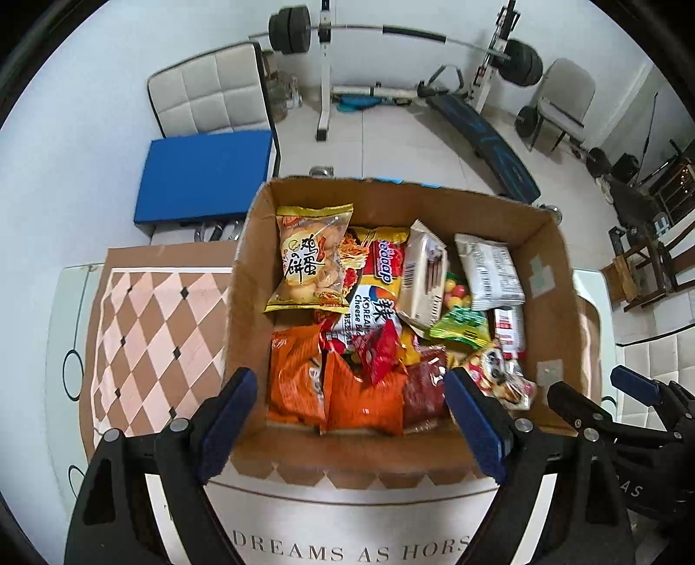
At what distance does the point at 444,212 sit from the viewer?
266 millimetres

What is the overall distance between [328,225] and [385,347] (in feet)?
0.417

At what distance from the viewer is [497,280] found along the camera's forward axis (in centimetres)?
26.7

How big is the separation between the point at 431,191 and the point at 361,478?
31.6cm

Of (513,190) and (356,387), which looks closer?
(356,387)

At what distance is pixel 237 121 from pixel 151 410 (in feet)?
2.681

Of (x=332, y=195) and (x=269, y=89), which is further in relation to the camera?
(x=269, y=89)

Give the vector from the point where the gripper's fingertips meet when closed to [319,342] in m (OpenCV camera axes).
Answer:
(-0.030, 0.014, 0.135)

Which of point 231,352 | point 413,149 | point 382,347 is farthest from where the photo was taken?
point 413,149

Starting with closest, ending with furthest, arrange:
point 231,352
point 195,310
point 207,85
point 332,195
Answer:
point 231,352
point 332,195
point 195,310
point 207,85

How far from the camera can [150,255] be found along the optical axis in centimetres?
33.1

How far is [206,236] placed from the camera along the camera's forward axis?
0.673m

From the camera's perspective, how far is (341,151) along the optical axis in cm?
134.2

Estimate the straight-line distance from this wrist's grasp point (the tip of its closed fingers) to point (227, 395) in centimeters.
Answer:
6.2

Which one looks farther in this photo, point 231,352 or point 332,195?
point 332,195

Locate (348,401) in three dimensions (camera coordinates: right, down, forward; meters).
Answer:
(-0.001, 0.098, 0.230)

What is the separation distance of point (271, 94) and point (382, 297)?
1.695 m

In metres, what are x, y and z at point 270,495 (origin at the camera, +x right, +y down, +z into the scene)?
(-0.092, 0.236, 0.237)

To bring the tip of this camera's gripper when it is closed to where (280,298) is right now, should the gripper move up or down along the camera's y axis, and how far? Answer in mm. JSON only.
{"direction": "up", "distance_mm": 31}

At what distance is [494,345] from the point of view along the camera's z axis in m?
0.252

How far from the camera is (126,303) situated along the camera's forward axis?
0.306 m

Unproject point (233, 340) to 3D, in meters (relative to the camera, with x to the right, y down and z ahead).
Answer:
(-0.093, 0.037, 0.199)

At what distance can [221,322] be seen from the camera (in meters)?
0.304

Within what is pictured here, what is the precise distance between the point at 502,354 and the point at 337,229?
0.708 feet

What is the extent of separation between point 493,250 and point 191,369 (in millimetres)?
401

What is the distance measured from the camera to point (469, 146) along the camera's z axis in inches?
54.88

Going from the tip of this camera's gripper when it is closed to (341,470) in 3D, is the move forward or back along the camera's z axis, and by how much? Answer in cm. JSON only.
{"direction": "forward", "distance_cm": 2.9}
